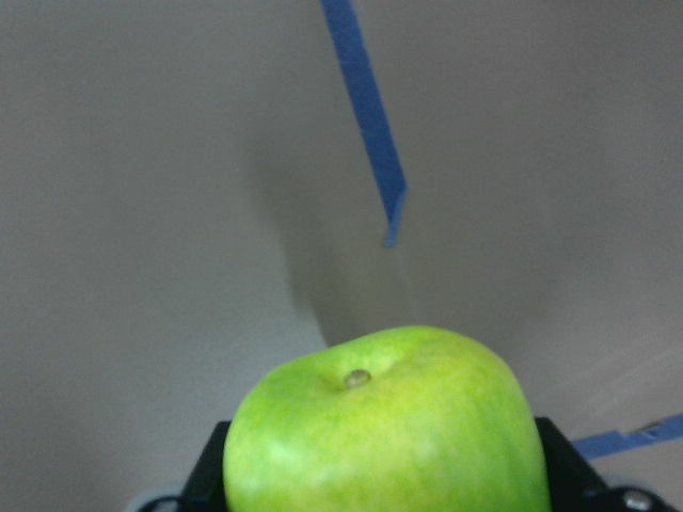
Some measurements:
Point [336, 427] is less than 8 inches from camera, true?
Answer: yes
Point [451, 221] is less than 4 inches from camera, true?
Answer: no
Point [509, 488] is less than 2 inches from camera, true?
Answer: no
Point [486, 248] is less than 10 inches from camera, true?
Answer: yes
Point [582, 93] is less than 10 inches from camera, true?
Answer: yes
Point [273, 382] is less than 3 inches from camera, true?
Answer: no
